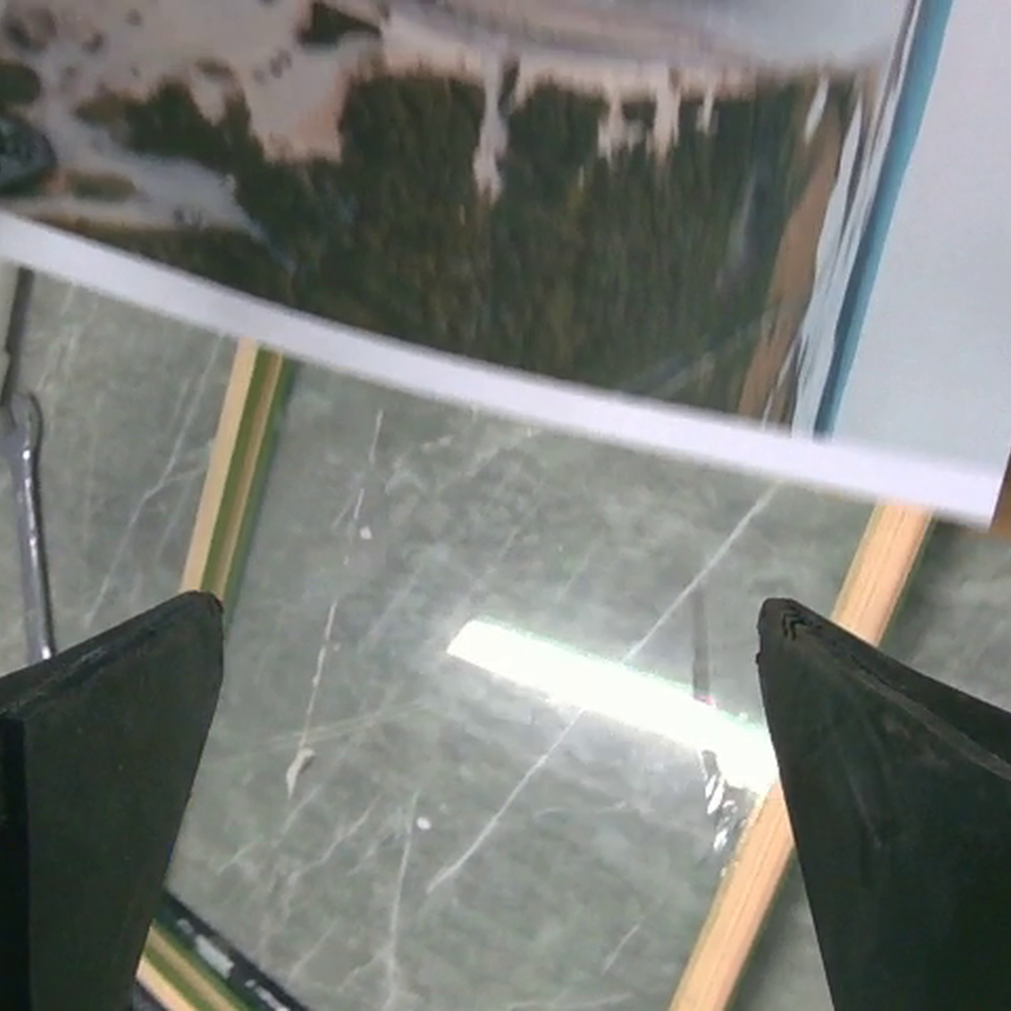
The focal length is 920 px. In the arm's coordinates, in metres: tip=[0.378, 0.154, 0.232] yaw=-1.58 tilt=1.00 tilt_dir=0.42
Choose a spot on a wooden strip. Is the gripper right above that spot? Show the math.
Wooden strip: at (885, 559)
Spot straight below the gripper: (836, 556)
Gap right in the image: about 0.022 m
Gap up in the image: about 0.001 m
Image right, in the arm's axes = (cos(yaw), sin(yaw)) = (cos(-1.58), sin(-1.58)) = (-0.009, -1.000)
Image up, in the arm's axes = (-sin(yaw), cos(yaw)) = (1.000, -0.009)
Move = gap right * image right + gap up * image up = 0.022 * (-0.009, -1.000) + 0.001 * (1.000, -0.009) = (0.001, -0.022) m
Target = tip + move = (0.378, 0.154) + (0.001, -0.022) = (0.379, 0.132) m
Length of the move = sqrt(0.001^2 + (-0.022)^2) = 0.022 m
Lined up (within 0.02 m)? 0.022 >= 0.02, so no
